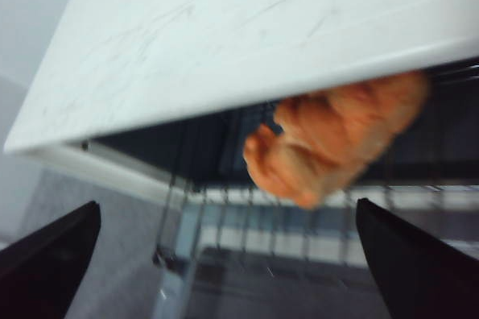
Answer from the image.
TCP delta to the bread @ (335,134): right 5.0 centimetres; up 0.5 centimetres; forward 5.4 centimetres
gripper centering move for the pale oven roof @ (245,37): right 0.5 centimetres; up 5.7 centimetres
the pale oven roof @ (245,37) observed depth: 11.0 centimetres
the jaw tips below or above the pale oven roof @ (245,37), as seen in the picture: below
